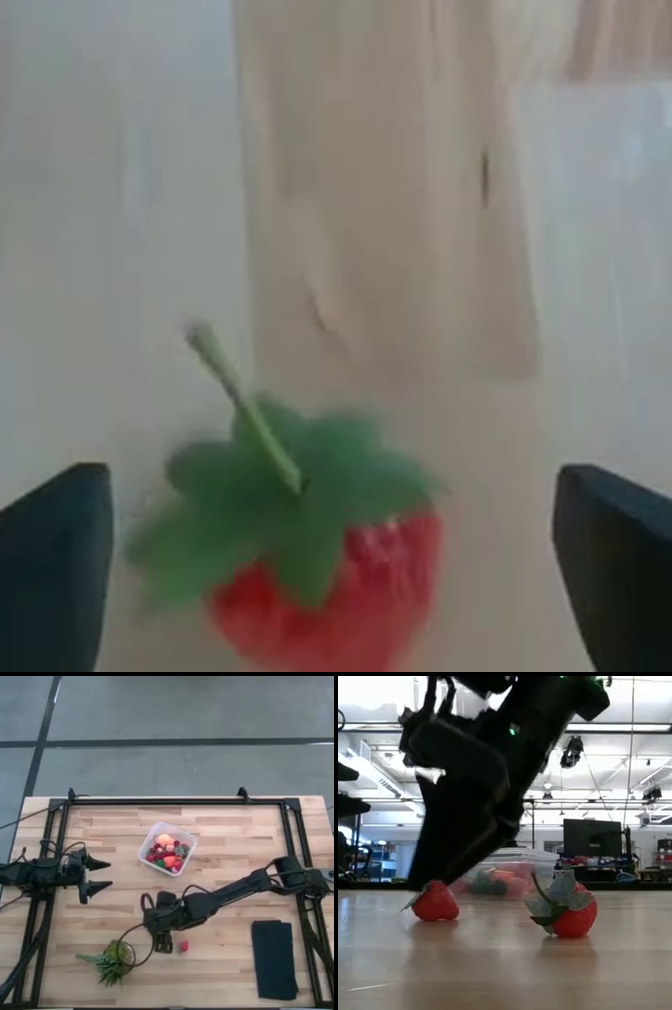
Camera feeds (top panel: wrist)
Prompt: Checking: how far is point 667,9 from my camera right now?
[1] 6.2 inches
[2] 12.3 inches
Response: [1]

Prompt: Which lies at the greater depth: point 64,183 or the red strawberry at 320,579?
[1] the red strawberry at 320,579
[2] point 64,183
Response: [2]

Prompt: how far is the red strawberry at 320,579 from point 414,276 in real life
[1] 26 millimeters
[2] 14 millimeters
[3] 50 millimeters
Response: [3]

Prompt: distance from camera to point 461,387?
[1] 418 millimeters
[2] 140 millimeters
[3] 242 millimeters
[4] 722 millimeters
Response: [2]

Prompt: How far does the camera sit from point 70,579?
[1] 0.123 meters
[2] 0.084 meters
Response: [2]

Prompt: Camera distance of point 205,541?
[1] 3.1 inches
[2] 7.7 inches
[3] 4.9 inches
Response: [3]

